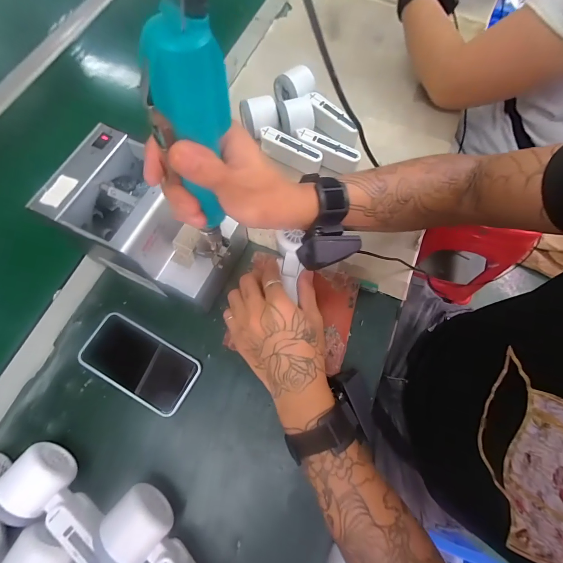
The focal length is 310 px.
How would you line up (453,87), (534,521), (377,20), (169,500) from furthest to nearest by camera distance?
(377,20)
(453,87)
(169,500)
(534,521)

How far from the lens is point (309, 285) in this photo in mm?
350

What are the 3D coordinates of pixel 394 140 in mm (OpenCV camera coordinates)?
(188, -235, 511)

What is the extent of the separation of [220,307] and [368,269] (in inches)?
8.51

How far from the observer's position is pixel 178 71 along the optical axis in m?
0.158

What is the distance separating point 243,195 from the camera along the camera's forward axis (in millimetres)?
235

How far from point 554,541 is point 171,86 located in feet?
1.295

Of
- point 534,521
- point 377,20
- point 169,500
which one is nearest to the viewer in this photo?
point 534,521

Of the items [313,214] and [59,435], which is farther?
[59,435]

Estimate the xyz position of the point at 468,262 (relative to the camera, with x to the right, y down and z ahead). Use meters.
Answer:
(0.711, -0.071, 1.172)

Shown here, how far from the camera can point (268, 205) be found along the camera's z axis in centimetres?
25.6

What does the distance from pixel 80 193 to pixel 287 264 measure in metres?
0.234

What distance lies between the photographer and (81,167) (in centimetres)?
32.0

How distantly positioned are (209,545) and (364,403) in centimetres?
22.9

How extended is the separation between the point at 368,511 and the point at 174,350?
0.887 feet

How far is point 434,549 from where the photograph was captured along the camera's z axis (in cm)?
27.5

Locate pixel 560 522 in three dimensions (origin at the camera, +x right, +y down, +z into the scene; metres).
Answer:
(0.196, 0.170, 0.218)

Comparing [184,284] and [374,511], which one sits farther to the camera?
[184,284]

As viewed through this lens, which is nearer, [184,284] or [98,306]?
[184,284]

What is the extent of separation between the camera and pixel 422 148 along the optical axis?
508mm

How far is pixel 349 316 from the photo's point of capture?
0.381 meters

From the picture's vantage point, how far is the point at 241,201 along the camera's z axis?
0.775ft

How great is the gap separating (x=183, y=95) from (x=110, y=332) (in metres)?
0.337
